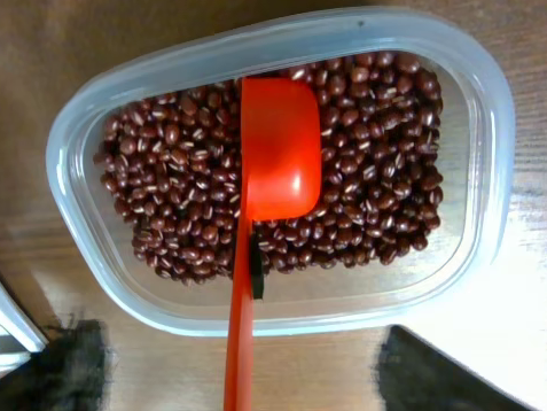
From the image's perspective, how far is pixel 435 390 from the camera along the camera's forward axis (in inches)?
2.80

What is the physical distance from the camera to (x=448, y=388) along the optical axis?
0.218ft

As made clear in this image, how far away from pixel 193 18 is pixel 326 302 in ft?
0.470

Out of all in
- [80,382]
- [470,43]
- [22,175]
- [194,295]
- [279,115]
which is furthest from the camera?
[22,175]

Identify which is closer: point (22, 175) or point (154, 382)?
point (22, 175)

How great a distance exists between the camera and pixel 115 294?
0.157 m

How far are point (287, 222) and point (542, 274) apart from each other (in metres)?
0.168

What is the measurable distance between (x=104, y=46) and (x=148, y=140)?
0.231 feet

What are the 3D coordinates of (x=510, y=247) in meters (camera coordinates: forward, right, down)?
(0.221, 0.135, 0.024)

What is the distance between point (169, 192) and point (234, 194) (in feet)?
0.094

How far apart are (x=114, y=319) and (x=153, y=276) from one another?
0.440 feet

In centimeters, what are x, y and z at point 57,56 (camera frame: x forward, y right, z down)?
(18.4, -11.2, -7.7)

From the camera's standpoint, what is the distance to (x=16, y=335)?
266 mm

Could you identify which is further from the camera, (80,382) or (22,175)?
(22,175)

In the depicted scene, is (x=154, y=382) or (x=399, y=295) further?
(x=154, y=382)

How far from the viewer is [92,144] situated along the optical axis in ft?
0.458

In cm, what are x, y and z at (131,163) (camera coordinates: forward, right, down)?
(15.0, -5.9, -1.7)

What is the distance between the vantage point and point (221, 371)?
0.294 meters

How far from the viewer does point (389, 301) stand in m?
0.157

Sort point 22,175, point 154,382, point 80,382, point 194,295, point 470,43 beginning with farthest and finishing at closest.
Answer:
point 154,382
point 22,175
point 194,295
point 470,43
point 80,382

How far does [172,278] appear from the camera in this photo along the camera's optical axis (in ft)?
0.585

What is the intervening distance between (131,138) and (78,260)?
5.77 inches

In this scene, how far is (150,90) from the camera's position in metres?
0.117
